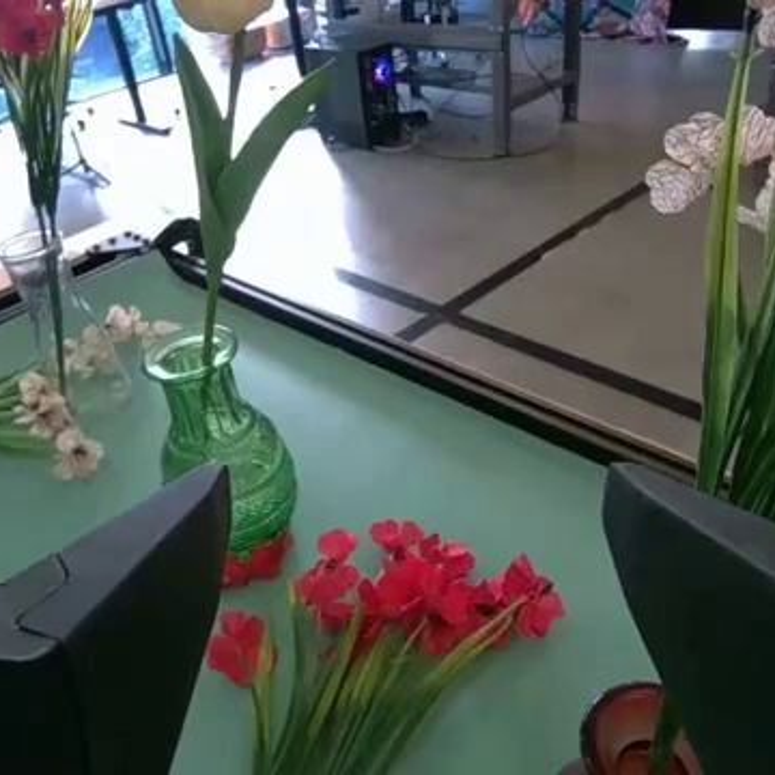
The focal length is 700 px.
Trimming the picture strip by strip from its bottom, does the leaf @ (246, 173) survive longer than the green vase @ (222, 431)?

Yes

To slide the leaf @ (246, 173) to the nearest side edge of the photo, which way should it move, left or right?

Left

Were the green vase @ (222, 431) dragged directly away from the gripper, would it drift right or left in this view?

Left

